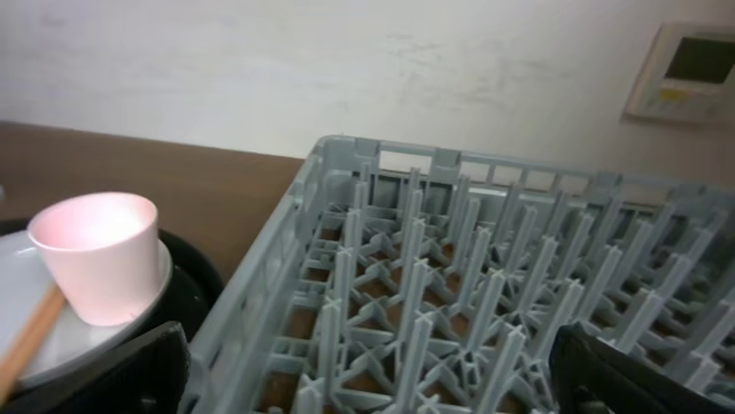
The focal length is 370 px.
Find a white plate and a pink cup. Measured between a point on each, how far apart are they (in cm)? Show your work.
White plate: pixel (75, 343), depth ≈ 27.3 cm
Pink cup: pixel (93, 234), depth ≈ 28.9 cm
Offset in the image plane ≈ 8.0 cm
Depth offset = 28.9 − 27.3 = 1.6 cm
Straight-line distance = √(offset in the image plane² + depth offset²) = √(8.0² + 1.6²) = 8.2 cm
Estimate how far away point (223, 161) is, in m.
0.591
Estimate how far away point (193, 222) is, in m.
0.436
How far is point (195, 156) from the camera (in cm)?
59.7
